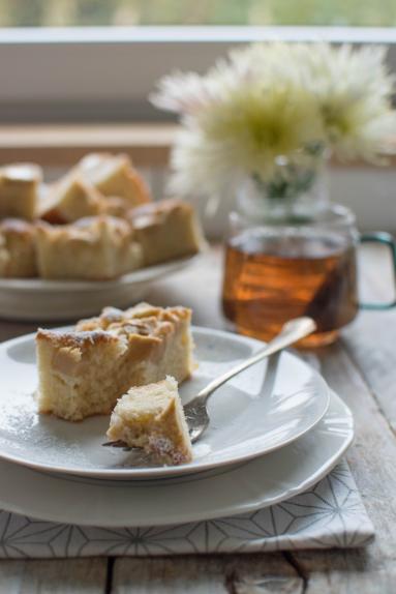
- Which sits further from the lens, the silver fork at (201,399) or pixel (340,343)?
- Pixel (340,343)
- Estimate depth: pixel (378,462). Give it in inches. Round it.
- About 28 in
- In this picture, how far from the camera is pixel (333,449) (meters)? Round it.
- About 0.68 m
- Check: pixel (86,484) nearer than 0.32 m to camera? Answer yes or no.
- No
